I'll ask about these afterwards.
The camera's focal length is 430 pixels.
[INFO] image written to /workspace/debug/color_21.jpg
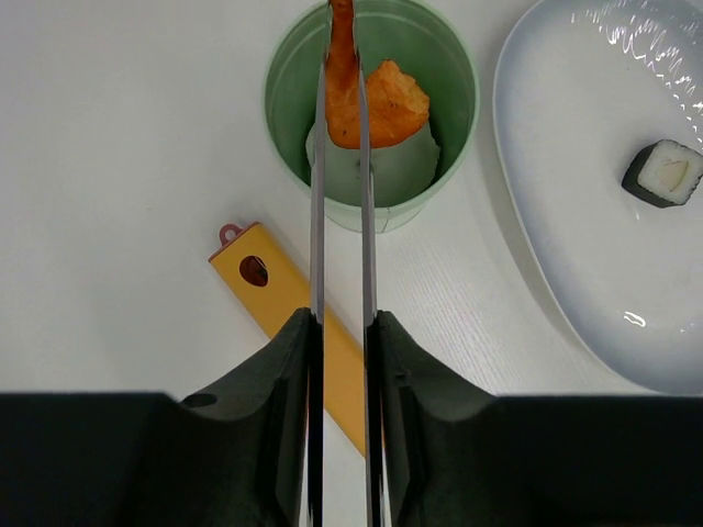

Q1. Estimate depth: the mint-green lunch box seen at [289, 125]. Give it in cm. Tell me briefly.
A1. Roughly 23.6 cm.

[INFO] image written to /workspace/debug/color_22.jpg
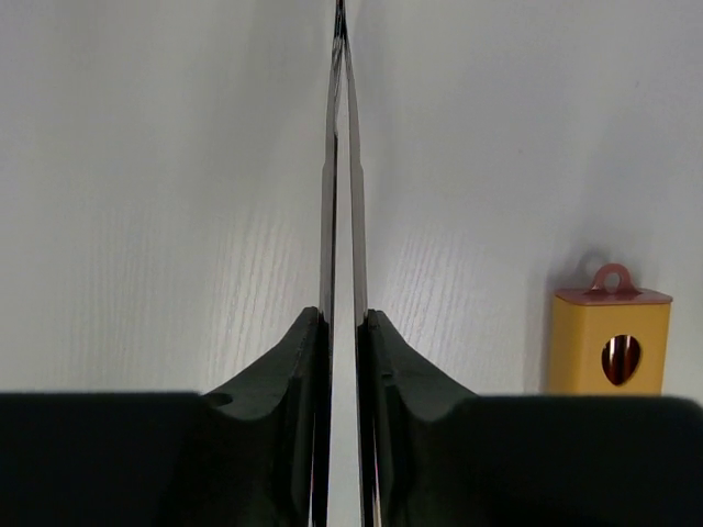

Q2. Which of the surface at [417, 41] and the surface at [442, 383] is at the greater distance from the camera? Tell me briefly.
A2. The farther one is the surface at [417, 41].

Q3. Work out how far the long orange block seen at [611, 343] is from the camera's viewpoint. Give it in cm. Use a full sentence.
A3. The camera is 21.0 cm from the long orange block seen at [611, 343].

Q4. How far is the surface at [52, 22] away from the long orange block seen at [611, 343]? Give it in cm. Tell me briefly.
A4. ~31.9 cm

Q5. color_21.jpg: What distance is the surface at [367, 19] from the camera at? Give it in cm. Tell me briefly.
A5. Maybe 21.5 cm.

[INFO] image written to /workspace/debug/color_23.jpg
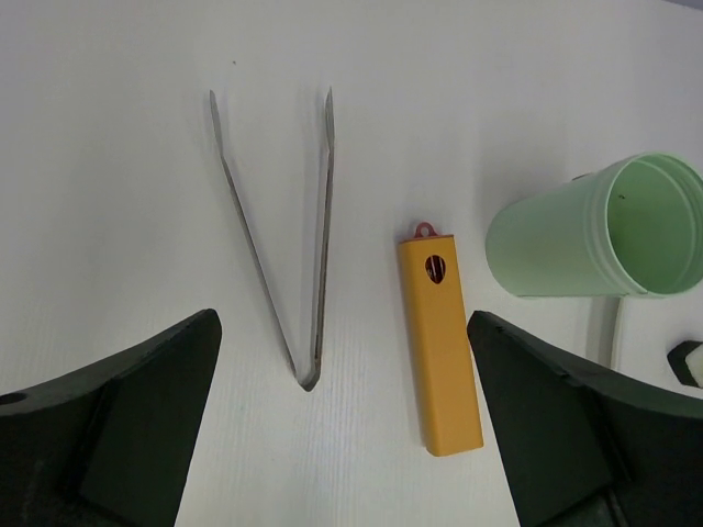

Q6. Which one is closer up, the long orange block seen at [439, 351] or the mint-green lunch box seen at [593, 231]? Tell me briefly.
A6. The mint-green lunch box, by the look of it.

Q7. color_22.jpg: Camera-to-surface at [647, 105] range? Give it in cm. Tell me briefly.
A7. Close to 21.6 cm.

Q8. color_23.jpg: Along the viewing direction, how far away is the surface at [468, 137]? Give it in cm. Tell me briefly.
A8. It's about 44.9 cm away.

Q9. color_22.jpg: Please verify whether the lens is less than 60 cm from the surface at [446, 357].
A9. Yes

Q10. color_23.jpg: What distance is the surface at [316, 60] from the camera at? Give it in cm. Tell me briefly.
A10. It's 42.0 cm away.

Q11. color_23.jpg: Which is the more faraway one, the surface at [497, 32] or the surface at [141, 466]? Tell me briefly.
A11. Farther: the surface at [497, 32]

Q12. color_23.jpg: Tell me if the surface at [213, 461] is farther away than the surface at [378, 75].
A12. No

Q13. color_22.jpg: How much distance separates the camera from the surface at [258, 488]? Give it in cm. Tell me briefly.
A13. Depth: 6.1 cm.

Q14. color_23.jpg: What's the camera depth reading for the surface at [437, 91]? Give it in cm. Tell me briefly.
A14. It's about 44.6 cm away.

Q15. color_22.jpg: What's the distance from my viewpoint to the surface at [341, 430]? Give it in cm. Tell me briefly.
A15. Close to 24.4 cm.

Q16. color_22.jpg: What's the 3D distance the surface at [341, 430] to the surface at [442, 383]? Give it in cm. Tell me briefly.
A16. They're about 17.5 cm apart.

